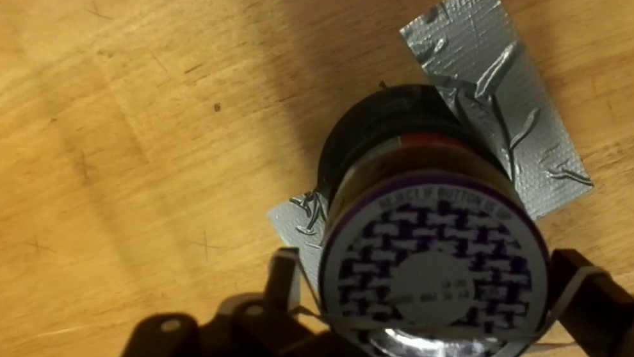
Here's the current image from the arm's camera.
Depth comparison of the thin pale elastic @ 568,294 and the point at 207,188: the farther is the point at 207,188.
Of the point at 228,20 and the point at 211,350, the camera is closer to the point at 211,350.
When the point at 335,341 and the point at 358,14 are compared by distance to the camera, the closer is the point at 335,341.
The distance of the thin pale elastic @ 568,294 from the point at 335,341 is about 87 millimeters.
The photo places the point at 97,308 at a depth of 312 millimeters.
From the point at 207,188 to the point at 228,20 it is 94 millimeters.
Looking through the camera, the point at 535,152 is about 242 millimeters away.
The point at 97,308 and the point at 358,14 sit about 247 millimeters from each other.
